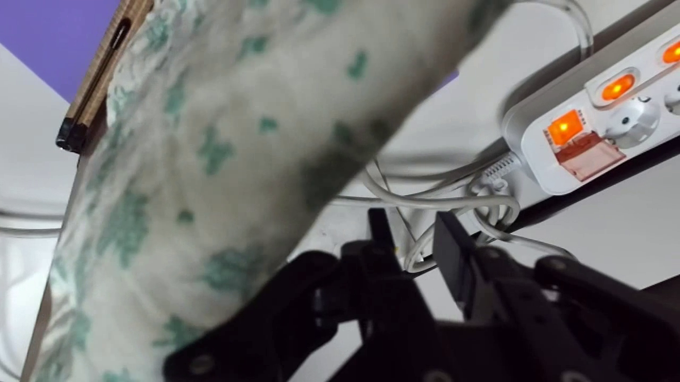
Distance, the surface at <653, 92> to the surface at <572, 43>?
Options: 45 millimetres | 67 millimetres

67 millimetres

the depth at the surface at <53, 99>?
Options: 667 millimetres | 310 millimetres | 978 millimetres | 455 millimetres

310 millimetres

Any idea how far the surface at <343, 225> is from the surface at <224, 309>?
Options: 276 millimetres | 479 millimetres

276 millimetres

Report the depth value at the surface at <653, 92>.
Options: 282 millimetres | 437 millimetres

282 millimetres

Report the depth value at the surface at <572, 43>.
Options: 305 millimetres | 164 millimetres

305 millimetres

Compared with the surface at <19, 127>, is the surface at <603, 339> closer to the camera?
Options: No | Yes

Yes

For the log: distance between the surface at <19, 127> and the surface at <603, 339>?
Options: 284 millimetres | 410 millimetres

410 millimetres

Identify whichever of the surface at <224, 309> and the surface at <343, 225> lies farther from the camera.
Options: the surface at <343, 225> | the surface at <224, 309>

the surface at <343, 225>

